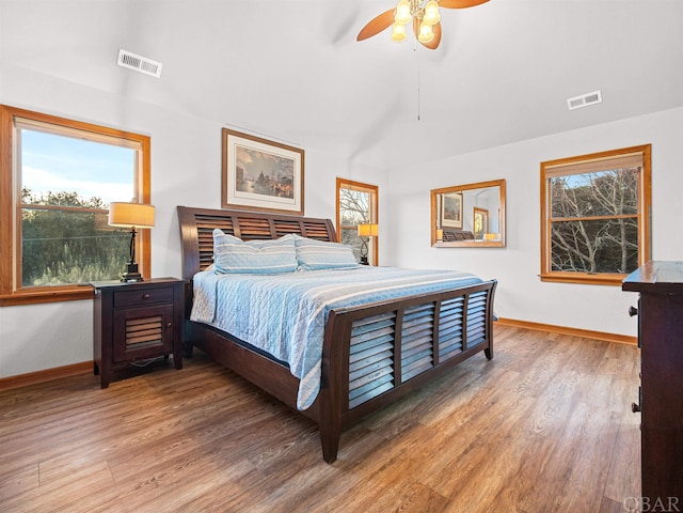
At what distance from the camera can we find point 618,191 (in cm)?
385

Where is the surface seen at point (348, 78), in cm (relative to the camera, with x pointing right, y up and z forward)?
(8, 203, 365)

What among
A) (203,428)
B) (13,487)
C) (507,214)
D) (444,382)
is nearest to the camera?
(13,487)

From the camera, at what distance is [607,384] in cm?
257

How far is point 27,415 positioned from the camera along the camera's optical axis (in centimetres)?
213

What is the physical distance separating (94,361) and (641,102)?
605cm

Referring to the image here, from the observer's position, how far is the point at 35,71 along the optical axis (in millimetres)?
2654

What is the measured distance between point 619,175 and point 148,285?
17.2 feet

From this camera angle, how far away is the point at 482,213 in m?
4.86

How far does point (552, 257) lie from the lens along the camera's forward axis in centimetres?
429

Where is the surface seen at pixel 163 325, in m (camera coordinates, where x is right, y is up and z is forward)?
(-1.59, -0.61, 2.86)

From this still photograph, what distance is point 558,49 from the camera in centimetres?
312

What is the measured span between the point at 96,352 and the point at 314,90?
340cm

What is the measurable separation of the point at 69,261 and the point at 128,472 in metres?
2.21

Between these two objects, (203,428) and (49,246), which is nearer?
(203,428)

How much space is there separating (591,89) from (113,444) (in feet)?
16.9

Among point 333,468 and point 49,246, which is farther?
point 49,246

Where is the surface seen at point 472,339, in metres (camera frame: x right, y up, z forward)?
(1.19, -0.75, 2.90)

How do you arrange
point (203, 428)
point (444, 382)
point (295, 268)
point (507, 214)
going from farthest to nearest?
point (507, 214), point (295, 268), point (444, 382), point (203, 428)

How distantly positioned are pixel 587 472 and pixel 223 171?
4.05 metres

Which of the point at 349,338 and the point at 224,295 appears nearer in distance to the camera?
the point at 349,338

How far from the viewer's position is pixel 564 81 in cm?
343

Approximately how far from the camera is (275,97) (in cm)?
366
